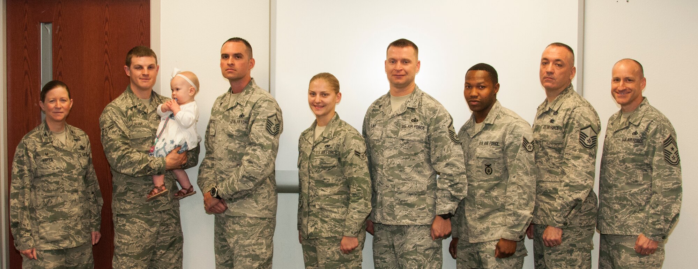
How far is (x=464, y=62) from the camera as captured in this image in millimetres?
3318

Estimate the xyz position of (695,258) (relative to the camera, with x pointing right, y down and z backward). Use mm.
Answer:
(2612, 933, -3285)

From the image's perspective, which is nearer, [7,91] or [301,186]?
[301,186]

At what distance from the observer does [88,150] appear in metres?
2.97

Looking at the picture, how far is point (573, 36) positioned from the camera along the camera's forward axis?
328cm

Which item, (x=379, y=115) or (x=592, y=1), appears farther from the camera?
(x=592, y=1)

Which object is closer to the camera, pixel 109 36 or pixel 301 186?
pixel 301 186

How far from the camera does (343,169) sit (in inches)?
98.9

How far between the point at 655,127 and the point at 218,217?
2.66m

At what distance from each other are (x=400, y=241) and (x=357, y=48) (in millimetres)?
1542

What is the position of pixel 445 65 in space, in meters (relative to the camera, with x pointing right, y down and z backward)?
(0.73, -0.53, -3.33)

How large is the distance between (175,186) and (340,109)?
1.32 metres

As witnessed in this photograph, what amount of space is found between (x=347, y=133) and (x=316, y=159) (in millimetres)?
233

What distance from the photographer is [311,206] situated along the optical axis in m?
2.56

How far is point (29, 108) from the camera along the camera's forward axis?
3.60m

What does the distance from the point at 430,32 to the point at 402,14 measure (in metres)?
0.26

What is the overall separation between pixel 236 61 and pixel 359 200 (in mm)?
1144

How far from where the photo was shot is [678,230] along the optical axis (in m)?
3.29

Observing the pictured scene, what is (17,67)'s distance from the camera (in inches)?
141

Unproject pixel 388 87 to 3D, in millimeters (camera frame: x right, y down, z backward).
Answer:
(305, -356, -3330)

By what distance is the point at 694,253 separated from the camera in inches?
129
